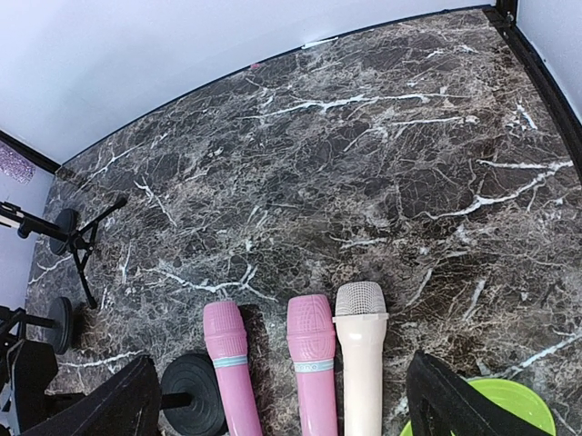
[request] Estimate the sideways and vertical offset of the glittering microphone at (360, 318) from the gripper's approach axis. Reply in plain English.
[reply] You'd move 2.5 inches right and 3.5 inches down.
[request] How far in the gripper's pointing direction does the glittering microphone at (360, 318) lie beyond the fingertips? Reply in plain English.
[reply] Estimated 4.7 inches.
